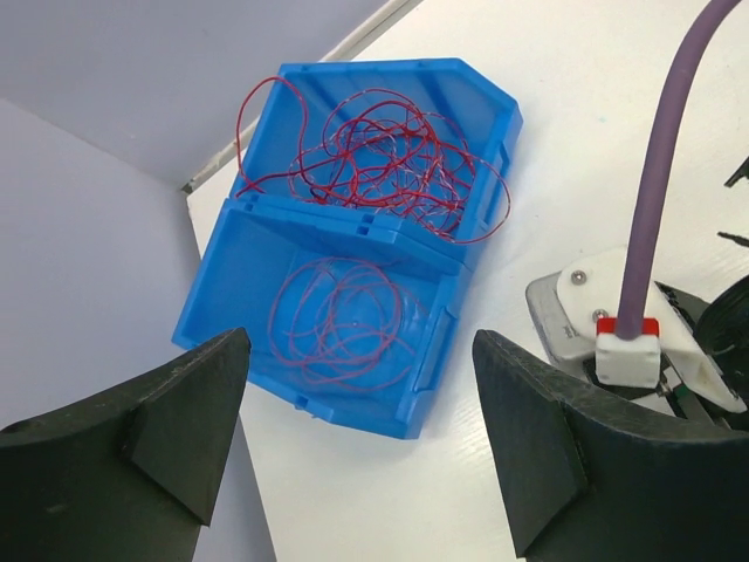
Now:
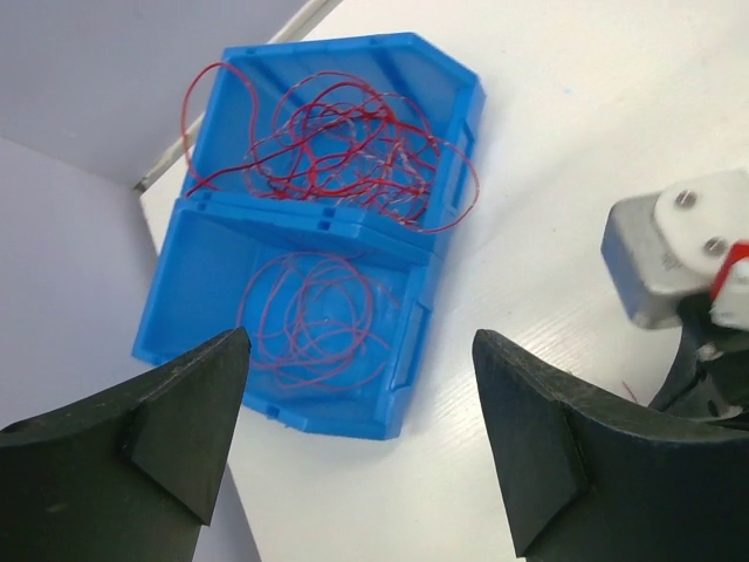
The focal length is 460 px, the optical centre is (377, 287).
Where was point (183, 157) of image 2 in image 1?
[233, 161]
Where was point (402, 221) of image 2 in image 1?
[436, 232]
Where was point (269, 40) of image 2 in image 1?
[322, 58]
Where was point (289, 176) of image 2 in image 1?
[331, 185]
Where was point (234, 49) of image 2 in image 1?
[290, 65]
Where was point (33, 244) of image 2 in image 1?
[91, 232]
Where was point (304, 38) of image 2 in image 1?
[355, 58]
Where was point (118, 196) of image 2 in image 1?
[166, 195]
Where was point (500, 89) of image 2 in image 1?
[537, 115]
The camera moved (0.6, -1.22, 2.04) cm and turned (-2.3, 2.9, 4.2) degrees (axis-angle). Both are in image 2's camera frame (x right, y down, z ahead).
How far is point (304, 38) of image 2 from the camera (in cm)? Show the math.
In image 1: (355, 58)
Lens distortion: small
Corrected for the turn = (355, 58) rotated by (2.3, -2.9, -4.2) degrees = (313, 37)
Shift in x = 313 - 304 = 9 px, too small to triangulate
Estimated depth ≈ 55.1 cm
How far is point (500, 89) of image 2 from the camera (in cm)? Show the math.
In image 1: (537, 115)
Lens distortion: small
Corrected for the turn = (537, 115) rotated by (2.3, -2.9, -4.2) degrees = (500, 86)
Shift in y = 86 - 89 = -3 px, too small to triangulate
Estimated depth ≈ 42.3 cm
